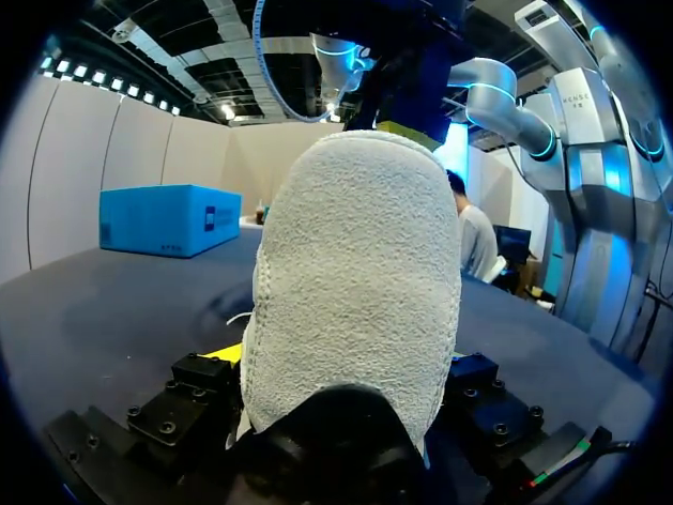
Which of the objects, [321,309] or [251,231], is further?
[251,231]

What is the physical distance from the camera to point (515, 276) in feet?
6.06

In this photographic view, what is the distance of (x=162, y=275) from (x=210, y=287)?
97mm

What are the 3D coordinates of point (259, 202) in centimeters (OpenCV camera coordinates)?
(-88.0, -57.2, 244.6)

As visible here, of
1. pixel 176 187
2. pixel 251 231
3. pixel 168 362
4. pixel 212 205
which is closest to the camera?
pixel 168 362

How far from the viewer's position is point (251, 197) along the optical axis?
8.058ft

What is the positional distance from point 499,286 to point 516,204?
56.25 inches

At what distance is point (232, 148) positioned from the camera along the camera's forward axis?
2374 mm

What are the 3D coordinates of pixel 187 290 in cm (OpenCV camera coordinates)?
(-18.3, 4.6, 23.2)

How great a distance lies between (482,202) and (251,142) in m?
2.81

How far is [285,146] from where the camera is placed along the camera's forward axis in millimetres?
2311

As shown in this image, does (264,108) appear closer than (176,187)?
No

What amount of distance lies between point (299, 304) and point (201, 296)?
22.8cm

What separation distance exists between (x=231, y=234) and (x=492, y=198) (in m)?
2.86

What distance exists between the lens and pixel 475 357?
0.231 ft

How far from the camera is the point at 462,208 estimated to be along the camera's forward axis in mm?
971

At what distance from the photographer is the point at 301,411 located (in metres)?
0.04

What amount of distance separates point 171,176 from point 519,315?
2808 mm

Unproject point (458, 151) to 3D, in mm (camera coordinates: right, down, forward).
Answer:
(1046, -876, 1605)

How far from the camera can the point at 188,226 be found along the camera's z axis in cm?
36.0

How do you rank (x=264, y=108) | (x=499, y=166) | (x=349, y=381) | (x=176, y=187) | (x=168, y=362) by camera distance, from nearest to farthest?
1. (x=349, y=381)
2. (x=168, y=362)
3. (x=176, y=187)
4. (x=499, y=166)
5. (x=264, y=108)

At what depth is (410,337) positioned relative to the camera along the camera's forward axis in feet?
0.17
